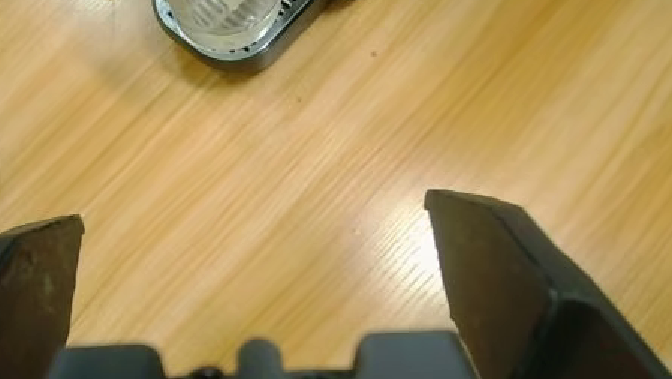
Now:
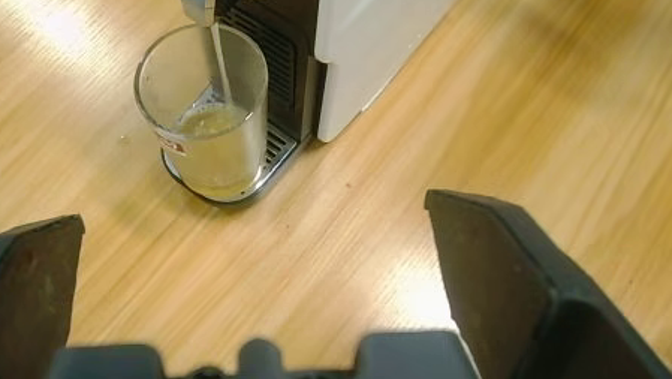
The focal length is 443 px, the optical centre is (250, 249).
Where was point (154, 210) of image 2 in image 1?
[145, 74]
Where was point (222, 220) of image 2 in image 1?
[222, 91]
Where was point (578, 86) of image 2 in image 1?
out of view
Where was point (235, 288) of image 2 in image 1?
[235, 167]
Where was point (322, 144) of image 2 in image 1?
[346, 2]
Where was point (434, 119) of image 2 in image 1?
out of view
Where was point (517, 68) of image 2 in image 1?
out of view
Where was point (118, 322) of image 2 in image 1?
[100, 200]
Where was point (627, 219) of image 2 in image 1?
out of view
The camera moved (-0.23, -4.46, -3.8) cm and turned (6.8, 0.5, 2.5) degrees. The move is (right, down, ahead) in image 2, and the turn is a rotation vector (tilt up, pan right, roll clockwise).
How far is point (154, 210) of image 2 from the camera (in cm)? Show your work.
Match in image 1: (145, 74)
Lens distortion: small
With the camera's turn undone = (145, 74) rotated by (-6.8, -0.5, -2.5) degrees = (139, 137)
Parallax in y = 137 − 210 = -73 px
Pixels from centre = 137 − 249 = -112 px
Depth = (focal length × move down − pixels from centre × move ahead) ÷ parallax = (443 × (-4.46) − (-112) × (-3.8)) ÷ (-73) = (-1975.78 − 425.6) ÷ (-73) = -2401.38 ÷ (-73) = 32.9 cm
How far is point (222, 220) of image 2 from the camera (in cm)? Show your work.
Match in image 1: (222, 91)
Lens distortion: small
With the camera's turn undone = (222, 91) rotated by (-6.8, -0.5, -2.5) degrees = (214, 149)
Parallax in y = 149 − 220 = -71 px
Pixels from centre = 149 − 249 = -100 px
Depth = (focal length × move down − pixels from centre × move ahead) ÷ parallax = (443 × (-4.46) − (-100) × (-3.8)) ÷ (-71) = (-1975.78 − 380) ÷ (-71) = -2355.78 ÷ (-71) = 33.2 cm
